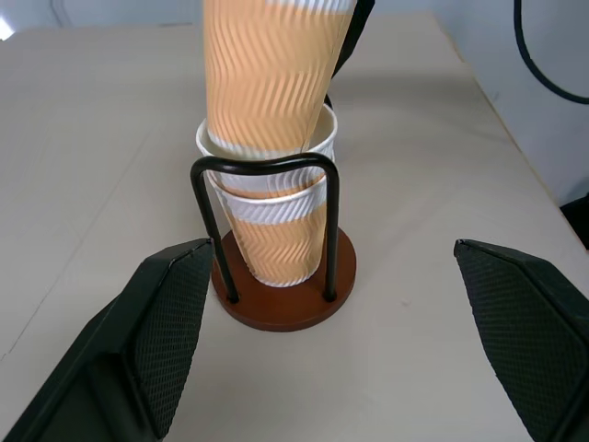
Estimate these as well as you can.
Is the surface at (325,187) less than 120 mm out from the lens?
nope
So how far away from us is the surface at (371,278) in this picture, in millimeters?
257
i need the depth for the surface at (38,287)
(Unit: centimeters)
27
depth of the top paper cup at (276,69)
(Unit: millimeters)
138
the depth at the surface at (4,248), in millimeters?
300
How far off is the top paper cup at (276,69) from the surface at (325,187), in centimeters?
7
